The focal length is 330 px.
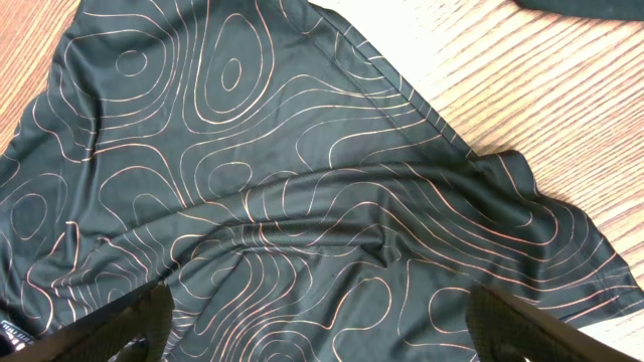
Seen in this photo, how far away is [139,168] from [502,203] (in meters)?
0.304

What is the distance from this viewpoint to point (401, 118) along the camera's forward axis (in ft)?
0.780

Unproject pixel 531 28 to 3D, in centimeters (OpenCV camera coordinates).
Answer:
(13.8, -9.8, 20.9)

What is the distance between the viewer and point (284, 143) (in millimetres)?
261

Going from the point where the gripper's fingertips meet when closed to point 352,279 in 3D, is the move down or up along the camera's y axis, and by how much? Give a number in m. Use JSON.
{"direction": "down", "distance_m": 0.046}

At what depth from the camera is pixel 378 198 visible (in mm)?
251

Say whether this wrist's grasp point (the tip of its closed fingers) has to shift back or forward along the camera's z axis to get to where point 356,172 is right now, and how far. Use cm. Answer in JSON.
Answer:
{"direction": "forward", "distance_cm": 15.7}

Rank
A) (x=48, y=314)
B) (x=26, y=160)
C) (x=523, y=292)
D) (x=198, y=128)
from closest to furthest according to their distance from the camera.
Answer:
1. (x=523, y=292)
2. (x=198, y=128)
3. (x=26, y=160)
4. (x=48, y=314)

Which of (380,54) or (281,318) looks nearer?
(380,54)

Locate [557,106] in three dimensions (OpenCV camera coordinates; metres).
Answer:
(0.158, -0.049, 0.213)

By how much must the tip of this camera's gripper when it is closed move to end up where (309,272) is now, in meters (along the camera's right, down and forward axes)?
(-0.008, 0.043, 0.181)

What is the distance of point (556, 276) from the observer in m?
0.231

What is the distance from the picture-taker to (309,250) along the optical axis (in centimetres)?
27.3

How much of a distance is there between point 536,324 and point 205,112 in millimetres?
263

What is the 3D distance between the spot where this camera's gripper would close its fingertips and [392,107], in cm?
17.6

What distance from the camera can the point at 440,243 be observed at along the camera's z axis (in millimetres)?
245

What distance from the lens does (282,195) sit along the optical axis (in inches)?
10.61

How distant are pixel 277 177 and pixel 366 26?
5.21 inches

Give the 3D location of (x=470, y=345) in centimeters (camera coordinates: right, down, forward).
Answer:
(11.9, 13.0, 25.4)

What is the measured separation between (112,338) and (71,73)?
1.055 ft

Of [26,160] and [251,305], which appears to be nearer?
[251,305]

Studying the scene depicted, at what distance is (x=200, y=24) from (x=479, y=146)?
0.765ft

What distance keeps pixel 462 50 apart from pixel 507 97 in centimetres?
4.4

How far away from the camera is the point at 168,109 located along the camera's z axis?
0.280 meters

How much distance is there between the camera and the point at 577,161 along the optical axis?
0.709 feet

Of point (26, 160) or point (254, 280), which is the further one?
point (26, 160)

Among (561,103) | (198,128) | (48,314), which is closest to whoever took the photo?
(561,103)
